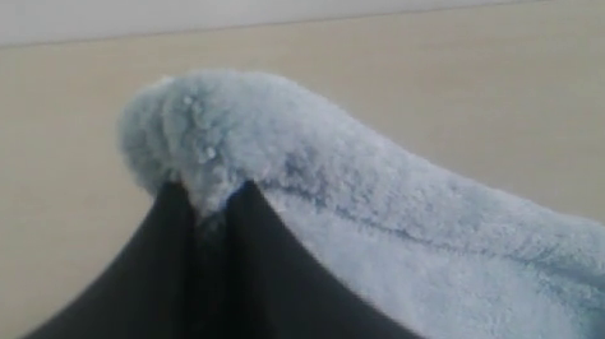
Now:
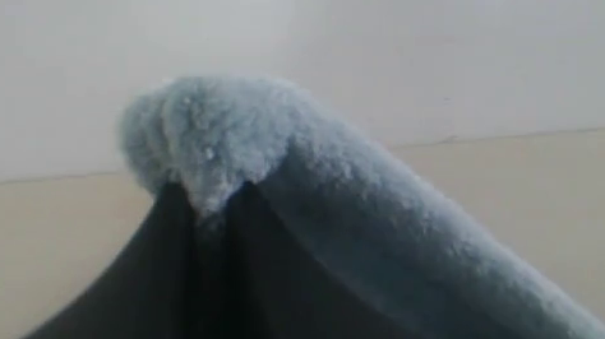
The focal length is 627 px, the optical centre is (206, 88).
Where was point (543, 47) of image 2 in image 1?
out of view
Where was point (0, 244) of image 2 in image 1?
out of view
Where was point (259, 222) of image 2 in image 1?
on the gripper
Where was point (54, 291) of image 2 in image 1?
[6, 216]
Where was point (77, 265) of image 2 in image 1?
[38, 180]
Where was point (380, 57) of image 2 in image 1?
out of view
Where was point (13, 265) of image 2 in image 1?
out of view
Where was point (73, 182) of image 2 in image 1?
[43, 63]
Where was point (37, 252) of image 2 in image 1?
out of view
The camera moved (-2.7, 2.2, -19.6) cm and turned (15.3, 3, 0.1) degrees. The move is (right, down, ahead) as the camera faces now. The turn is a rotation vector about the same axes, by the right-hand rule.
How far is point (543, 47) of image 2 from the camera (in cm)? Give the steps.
Same point in image 1: out of view, so can't triangulate
Estimated depth ≈ 76.9 cm
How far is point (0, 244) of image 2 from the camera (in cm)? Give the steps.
Same point in image 1: out of view, so can't triangulate
Estimated depth ≈ 71.1 cm
